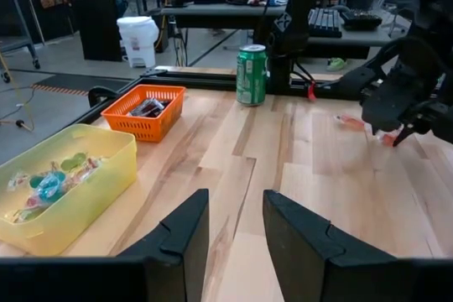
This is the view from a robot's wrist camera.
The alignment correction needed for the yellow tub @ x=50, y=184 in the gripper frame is 8.6 in to the left and 4.0 in down.
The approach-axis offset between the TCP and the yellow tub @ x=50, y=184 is 8.5 in.
